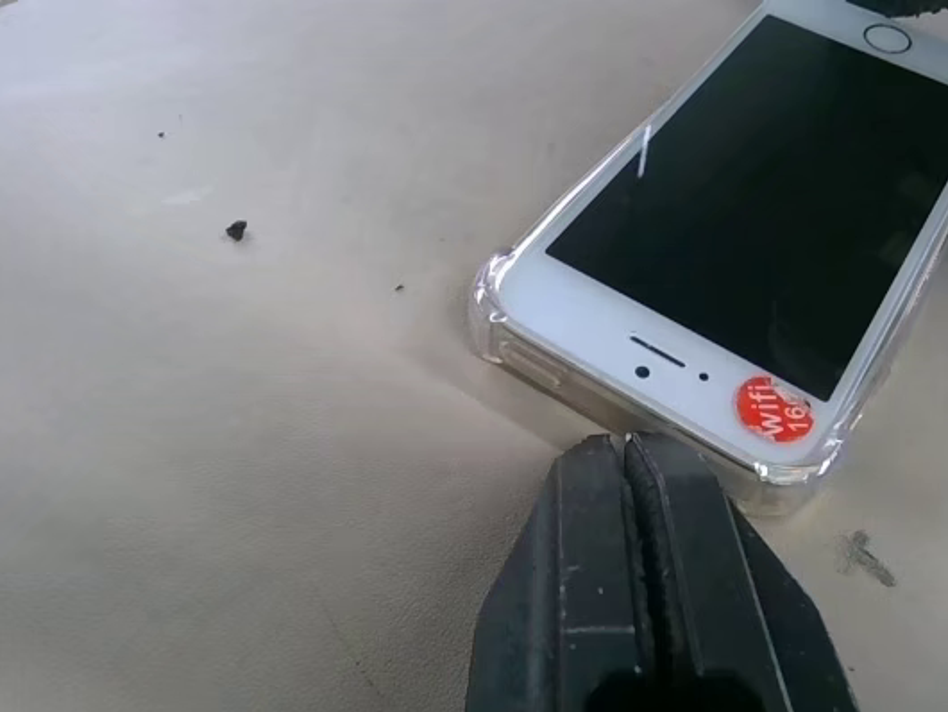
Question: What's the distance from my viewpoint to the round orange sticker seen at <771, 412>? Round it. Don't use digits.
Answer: four inches

